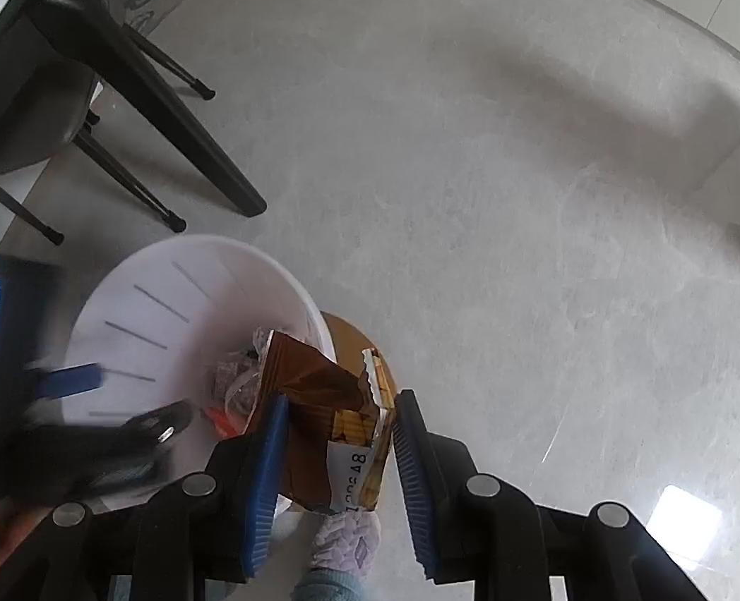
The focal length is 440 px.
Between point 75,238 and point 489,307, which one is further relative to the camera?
point 75,238

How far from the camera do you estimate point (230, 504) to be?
7.5cm

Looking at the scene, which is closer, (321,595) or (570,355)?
(321,595)

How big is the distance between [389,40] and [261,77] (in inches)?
14.54

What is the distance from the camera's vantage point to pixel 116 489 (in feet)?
0.492

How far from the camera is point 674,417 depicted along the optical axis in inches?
28.97

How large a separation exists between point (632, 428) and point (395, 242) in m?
0.631

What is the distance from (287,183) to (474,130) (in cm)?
45.4

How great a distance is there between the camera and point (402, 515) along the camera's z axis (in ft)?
2.476

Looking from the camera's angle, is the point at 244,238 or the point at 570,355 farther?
the point at 244,238

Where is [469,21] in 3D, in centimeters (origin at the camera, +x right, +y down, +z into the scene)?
(30.2, -80.2, 105.2)

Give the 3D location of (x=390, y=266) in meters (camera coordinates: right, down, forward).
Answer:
(0.041, -0.069, 0.881)

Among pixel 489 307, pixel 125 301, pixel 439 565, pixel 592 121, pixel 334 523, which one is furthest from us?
pixel 592 121

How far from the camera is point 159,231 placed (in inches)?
38.05

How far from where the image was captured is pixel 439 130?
95.7 centimetres

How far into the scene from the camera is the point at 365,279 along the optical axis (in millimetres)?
879

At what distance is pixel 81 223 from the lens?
1.009 meters

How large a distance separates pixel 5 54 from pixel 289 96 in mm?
809

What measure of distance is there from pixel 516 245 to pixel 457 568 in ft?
2.836

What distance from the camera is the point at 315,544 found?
2.351 feet

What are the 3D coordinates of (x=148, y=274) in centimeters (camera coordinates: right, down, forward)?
(-20.2, -2.4, 36.3)

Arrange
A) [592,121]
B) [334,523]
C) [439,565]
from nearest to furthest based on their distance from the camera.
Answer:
1. [439,565]
2. [334,523]
3. [592,121]

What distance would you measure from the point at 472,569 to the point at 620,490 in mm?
879
